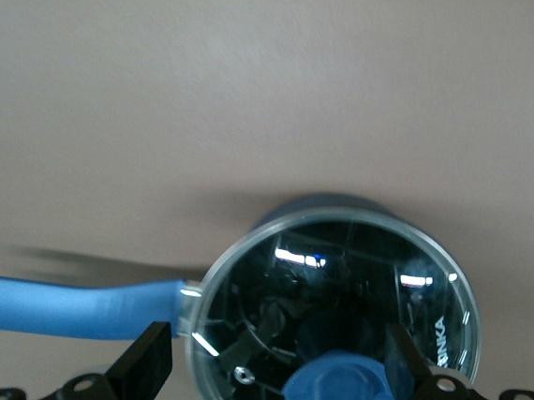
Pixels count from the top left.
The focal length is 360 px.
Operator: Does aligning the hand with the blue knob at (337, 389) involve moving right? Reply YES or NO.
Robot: YES
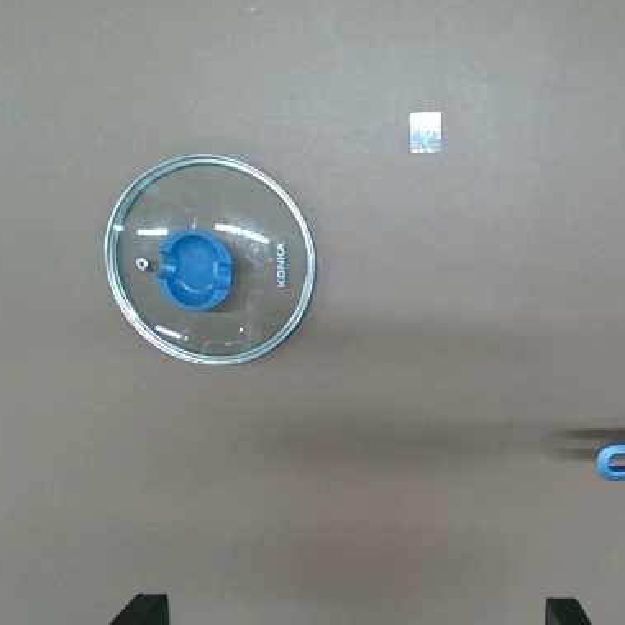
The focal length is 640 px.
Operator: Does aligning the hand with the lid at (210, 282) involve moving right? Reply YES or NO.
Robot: NO
